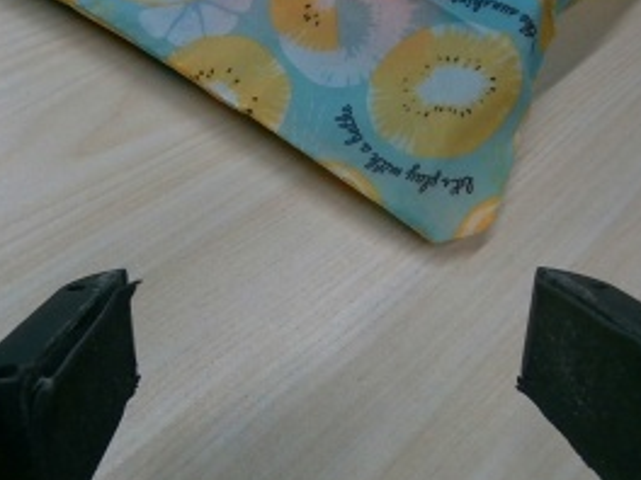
1. Is the spot at (231,420) less than 20 cm from the camera? Return a boolean.
True
2. Quick one: the spot at (146,427) nearer the lens than the spot at (336,214)? Return a boolean.
True
3. Can you tell how far the spot at (562,146) is from the camera (centimeters)?
20.8
